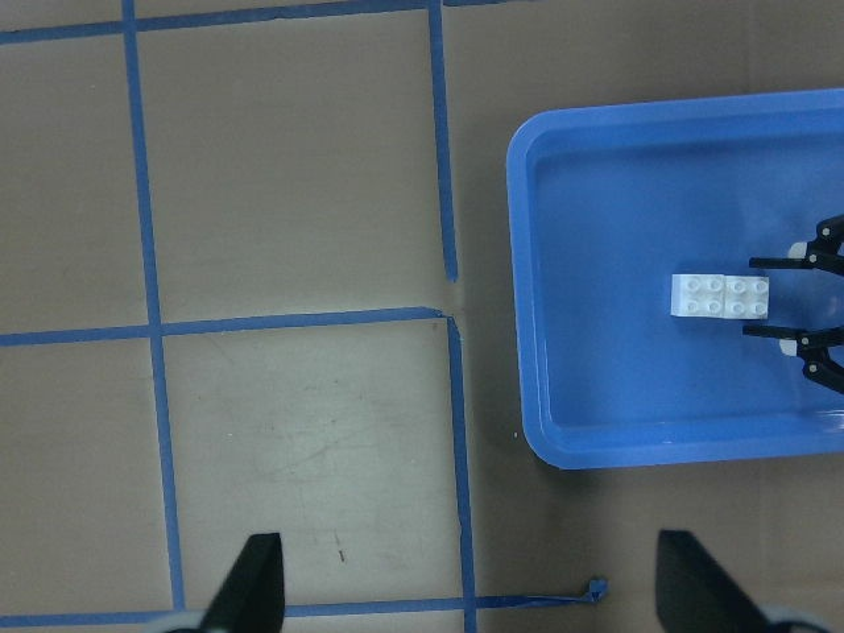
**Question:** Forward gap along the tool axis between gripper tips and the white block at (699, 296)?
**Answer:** roughly 309 millimeters

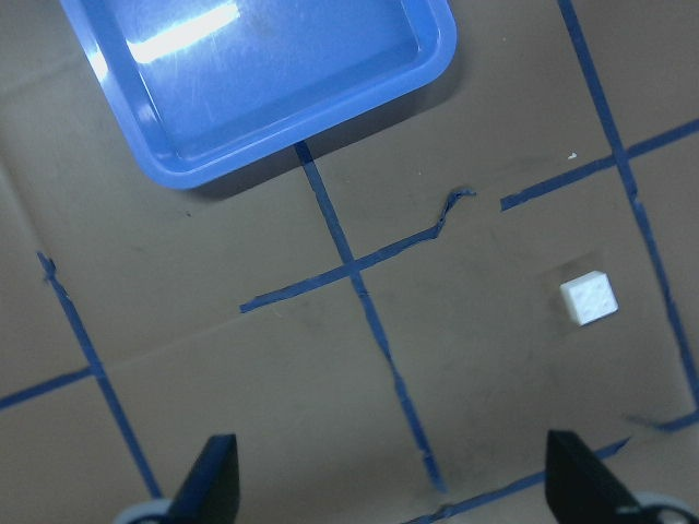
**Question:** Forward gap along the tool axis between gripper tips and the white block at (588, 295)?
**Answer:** roughly 252 millimeters

